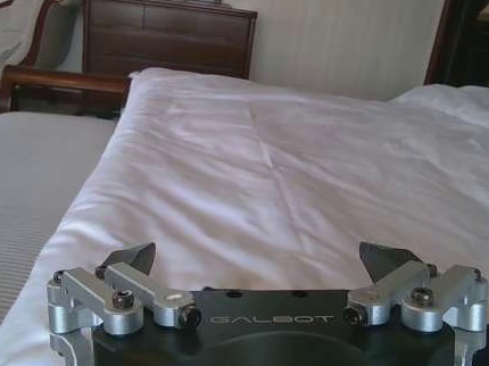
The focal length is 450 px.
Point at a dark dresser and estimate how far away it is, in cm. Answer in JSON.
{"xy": [134, 32], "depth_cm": 298.9}
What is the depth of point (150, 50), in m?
3.031
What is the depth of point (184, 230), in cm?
55.9
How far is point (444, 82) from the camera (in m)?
3.652
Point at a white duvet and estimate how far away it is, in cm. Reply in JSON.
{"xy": [258, 185], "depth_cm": 69.6}
